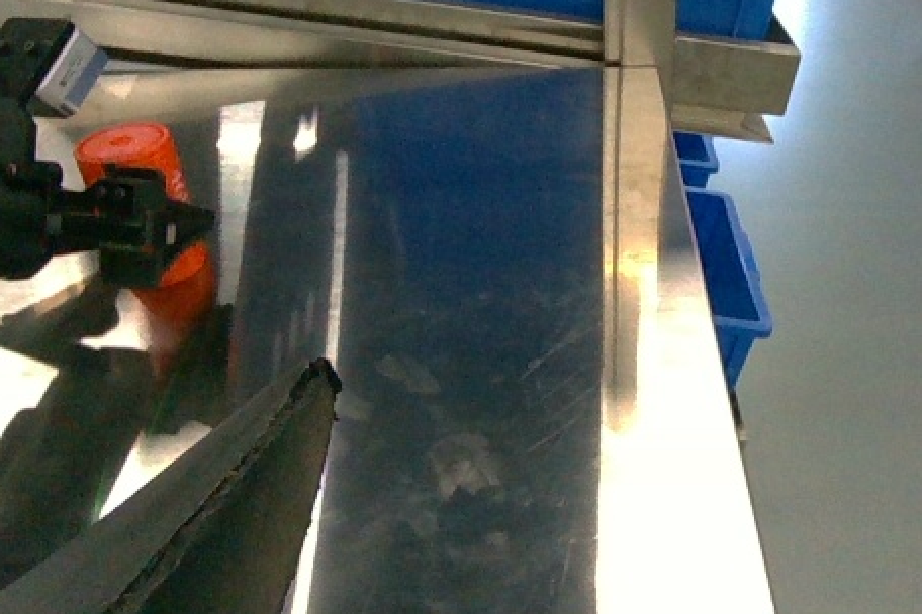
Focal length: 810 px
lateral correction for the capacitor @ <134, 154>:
left
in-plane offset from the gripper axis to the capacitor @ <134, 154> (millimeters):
left by 245 and down by 118
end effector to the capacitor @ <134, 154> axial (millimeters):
293
